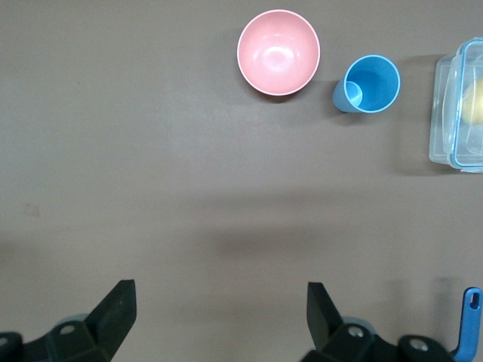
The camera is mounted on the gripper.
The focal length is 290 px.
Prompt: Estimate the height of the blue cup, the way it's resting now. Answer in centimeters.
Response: 10.4

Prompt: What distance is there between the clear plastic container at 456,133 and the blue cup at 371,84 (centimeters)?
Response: 15.5

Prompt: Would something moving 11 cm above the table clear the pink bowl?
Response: yes

